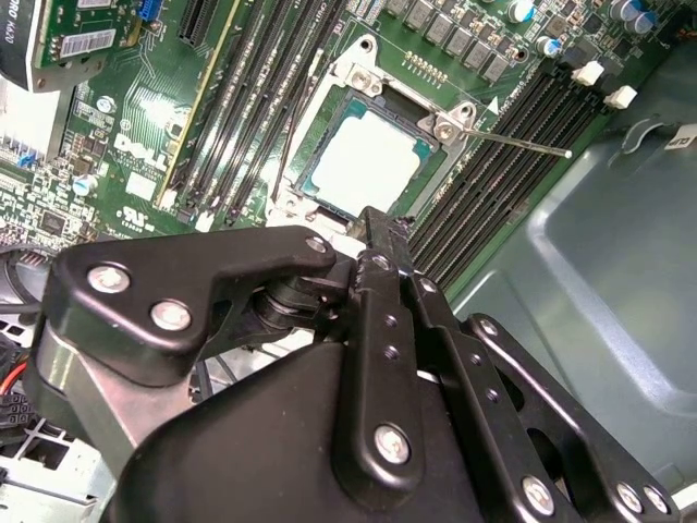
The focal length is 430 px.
### How far away does point (265, 420) sit from the point where this was shot? Use millimeters.
65 millimeters

### How far off is point (474, 354) from point (496, 245)? Use millimeters.
157 millimeters

### How much farther from the viewer is point (669, 189) than point (695, 365)? Use millimeters.
37 millimeters

### Which is farther from the spot the photo was taken from, point (146, 122) or point (417, 314)?
Point (146, 122)

